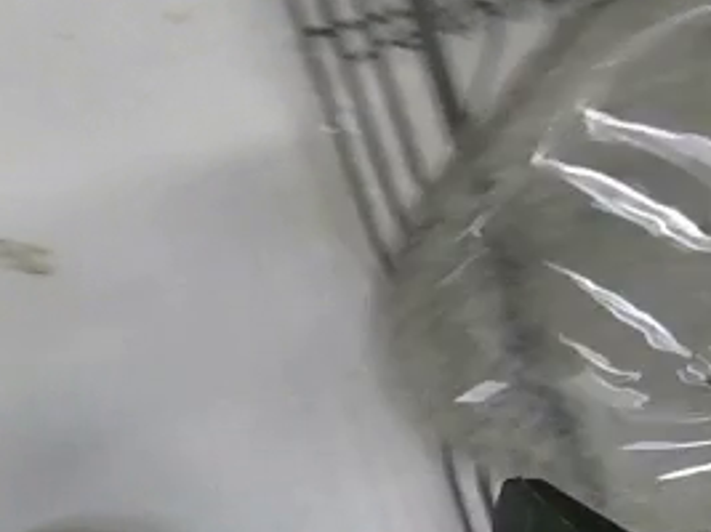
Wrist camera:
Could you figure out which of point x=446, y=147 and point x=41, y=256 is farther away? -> point x=446, y=147
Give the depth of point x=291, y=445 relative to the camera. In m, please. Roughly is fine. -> around 0.40 metres
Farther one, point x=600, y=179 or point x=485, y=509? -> point x=485, y=509
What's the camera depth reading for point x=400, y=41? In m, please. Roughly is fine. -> around 0.46 metres
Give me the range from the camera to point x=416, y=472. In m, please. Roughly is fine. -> around 0.43 metres
